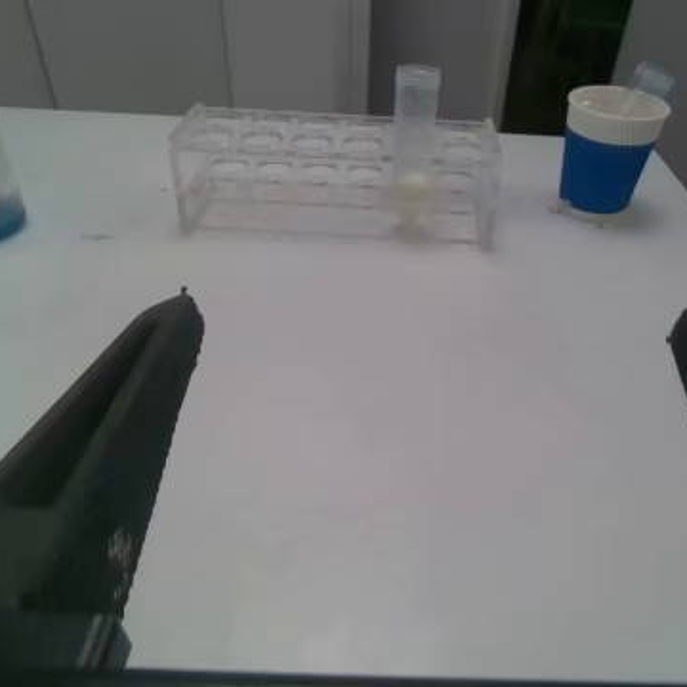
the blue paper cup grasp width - 6.2 cm
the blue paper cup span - 10.0 cm
